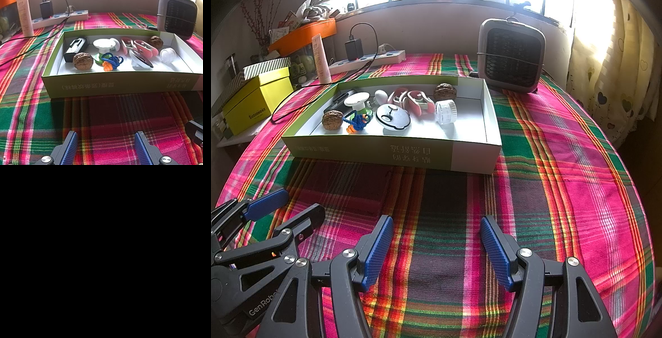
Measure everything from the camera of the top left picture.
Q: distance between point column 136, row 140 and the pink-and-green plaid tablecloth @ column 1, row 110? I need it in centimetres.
18.6 centimetres
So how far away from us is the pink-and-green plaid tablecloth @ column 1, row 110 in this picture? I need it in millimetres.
146 millimetres
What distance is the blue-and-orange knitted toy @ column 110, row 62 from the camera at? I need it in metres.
0.180 metres
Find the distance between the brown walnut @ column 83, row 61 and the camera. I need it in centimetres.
18.0 centimetres
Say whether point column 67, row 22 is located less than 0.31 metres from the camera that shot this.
Nope
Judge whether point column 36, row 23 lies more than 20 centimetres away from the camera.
Yep
